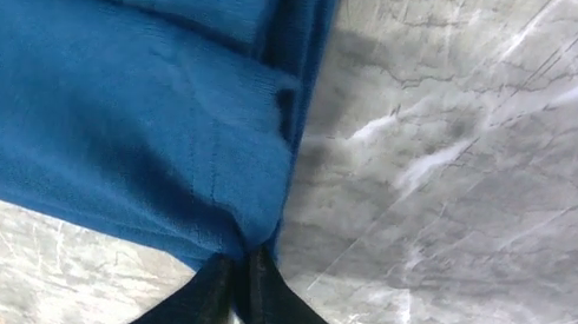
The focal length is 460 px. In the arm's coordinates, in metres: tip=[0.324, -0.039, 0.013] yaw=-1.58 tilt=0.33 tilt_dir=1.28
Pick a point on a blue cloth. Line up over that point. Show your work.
Blue cloth: pixel (104, 74)
Going straight down, the gripper lands at: (246, 247)
Error right in the image ≈ -0.034 m
Error up in the image ≈ 0.061 m
Image right, in the arm's axes = (cos(yaw), sin(yaw)) = (cos(-1.58), sin(-1.58)) = (-0.009, -1.000)
Image up, in the arm's axes = (-sin(yaw), cos(yaw)) = (1.000, -0.009)
Move = error right * image right + error up * image up = -0.034 * (-0.009, -1.000) + 0.061 * (1.000, -0.009) = (0.061, 0.033) m
New position = tip + move = (0.324, -0.039) + (0.061, 0.033) = (0.385, -0.006) m
Distance to move = sqrt(0.061^2 + 0.033^2) = 0.069 m
Lined up already (within 0.02 m)? 0.069 >= 0.02, so no
